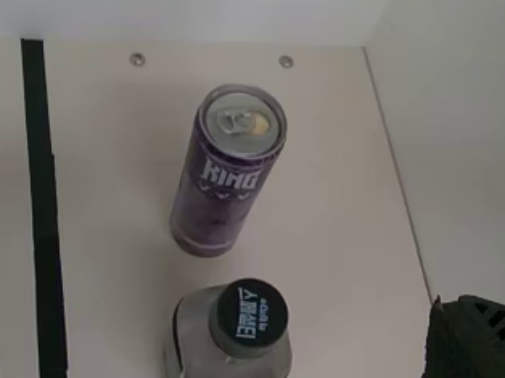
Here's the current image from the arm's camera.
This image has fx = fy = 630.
<question>If y grows downward from the top of the photo, does the purple-banded metal can at (240,132) have a bigger y than the cap at (250,309)?</question>
<answer>no</answer>
<question>Using screen coordinates where y increases downward, is the dy needed to move a cursor from the purple-banded metal can at (240,132) to the cap at (250,309) negative or positive?</question>
<answer>positive</answer>
